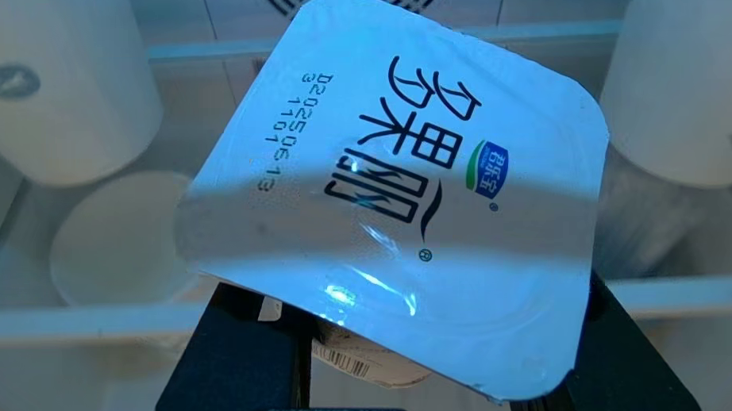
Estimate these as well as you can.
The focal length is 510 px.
(1) How far into the scene is the point at (52, 296), counting from the camera?
Solution: 23.6 cm.
(2) Which lies at a shorter distance from the camera: the point at (17, 17) or the point at (664, 163)?
Solution: The point at (17, 17).
(3) What's the camera's distance to the point at (716, 105)?
Solution: 12.7 cm.
(4) Let me check the distance from the point at (142, 365) to the point at (52, 296).
Solution: 7.1 cm.
(5) What's the camera-distance offset of the point at (142, 365) beyond the point at (206, 10)?
Solution: 7.7 cm.
(6) How far are the point at (206, 10) and the point at (128, 94) from each other?
Solution: 5.8 cm.
